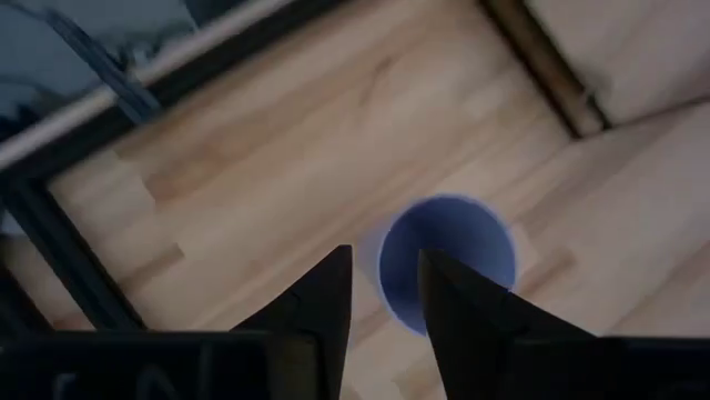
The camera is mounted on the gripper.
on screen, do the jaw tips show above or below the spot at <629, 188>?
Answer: In the image, the jaw tips are below the spot at <629, 188>.
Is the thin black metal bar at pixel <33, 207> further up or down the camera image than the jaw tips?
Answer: In the camera image, the thin black metal bar at pixel <33, 207> appears further up.
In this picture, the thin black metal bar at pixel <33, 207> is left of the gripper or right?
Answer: Looks like left.
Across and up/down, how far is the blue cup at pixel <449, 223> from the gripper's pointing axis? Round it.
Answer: To line the gripper up with the blue cup at pixel <449, 223> in its own frame, it should move 4 centimeters right and 3 centimeters down.
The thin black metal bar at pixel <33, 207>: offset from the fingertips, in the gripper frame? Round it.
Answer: Move 25 centimeters left, 4 centimeters down and 15 centimeters forward.
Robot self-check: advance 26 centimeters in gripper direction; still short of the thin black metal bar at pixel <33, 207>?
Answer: no
